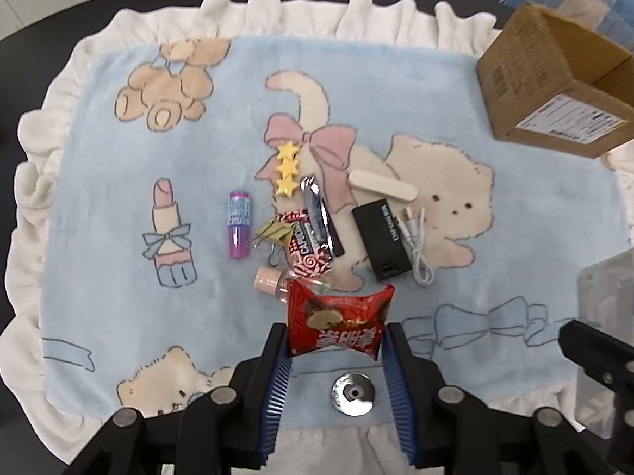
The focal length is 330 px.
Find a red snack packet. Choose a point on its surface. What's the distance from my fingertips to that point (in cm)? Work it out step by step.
Where the fingertips would meet: at (336, 332), depth ~ 13.1 cm
Red snack packet: at (318, 322), depth ~ 10.3 cm
Ahead = object depth - fingertip depth = 10.3 - 13.1 = -2.8 cm
Right of the fingertips ~ -0.6 cm
Down from the fingertips ~ -1.1 cm
Distance = sqrt(ahead**2 + right**2 + down**2) = sqrt((-2.8)**2 + (-0.6)**2 + (-1.1)**2) = 3.1 cm
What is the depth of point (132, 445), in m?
0.054
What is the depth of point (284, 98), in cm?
27.9
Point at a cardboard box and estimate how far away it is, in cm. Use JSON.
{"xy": [563, 88], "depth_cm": 19.9}
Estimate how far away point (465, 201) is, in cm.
28.5
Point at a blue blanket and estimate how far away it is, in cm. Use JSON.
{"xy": [149, 317], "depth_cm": 22.8}
